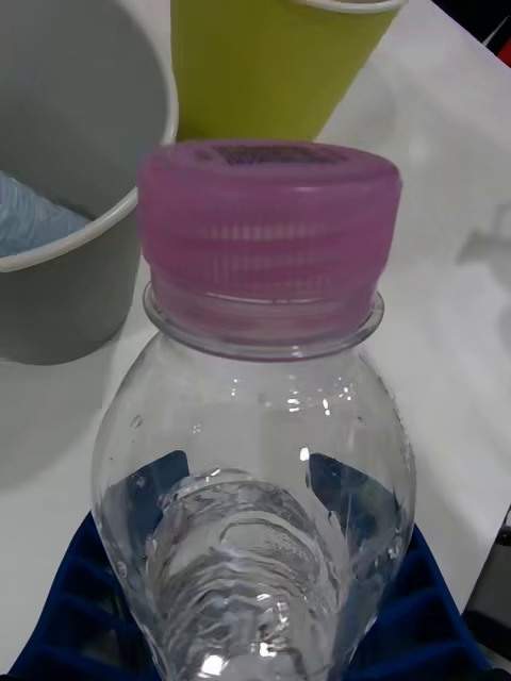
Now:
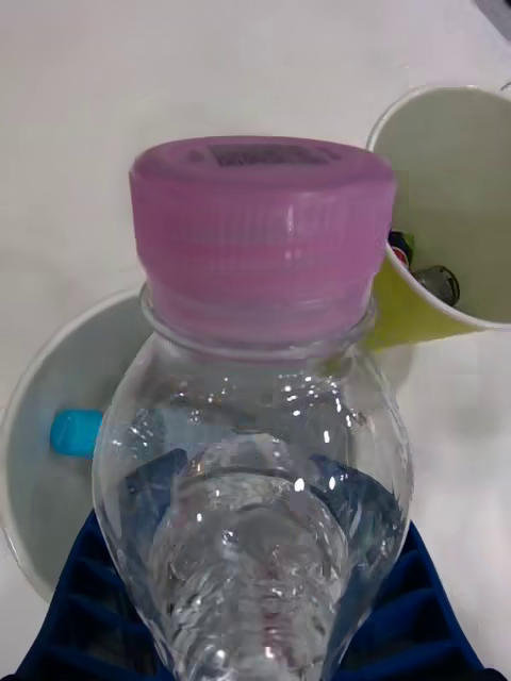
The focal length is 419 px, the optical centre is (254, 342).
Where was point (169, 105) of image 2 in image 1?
out of view
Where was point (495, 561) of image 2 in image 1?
[423, 387]
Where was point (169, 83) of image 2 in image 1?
out of view
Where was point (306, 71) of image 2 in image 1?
out of view
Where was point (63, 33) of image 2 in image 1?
out of view
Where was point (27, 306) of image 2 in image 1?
out of view
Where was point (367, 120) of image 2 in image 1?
out of view
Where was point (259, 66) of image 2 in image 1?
out of view
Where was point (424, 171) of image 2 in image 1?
out of view
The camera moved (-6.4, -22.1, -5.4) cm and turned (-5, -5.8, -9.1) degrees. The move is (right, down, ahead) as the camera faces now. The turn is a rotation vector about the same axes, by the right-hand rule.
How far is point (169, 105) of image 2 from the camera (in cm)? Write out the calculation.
Same point in image 1: out of view, so can't triangulate
Depth ≈ 52.2 cm
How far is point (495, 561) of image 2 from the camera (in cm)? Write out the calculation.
Same point in image 1: (423, 387)
Lens distortion: small
With the camera's turn undone = (423, 387) rotated by (5, 5.8, 9.1) degrees = (466, 382)
Disparity in y = 382 − 561 = -179 px
Pixels from centre = 382 − 342 = 40 px
Depth = (focal length × move down − pixels from centre × move ahead) ÷ disparity = (419 × (-22.1) − 40 × (-5.4)) ÷ (-179) = (-9259.9 − (-216)) ÷ (-179) = -9043.9 ÷ (-179) = 50.5 cm
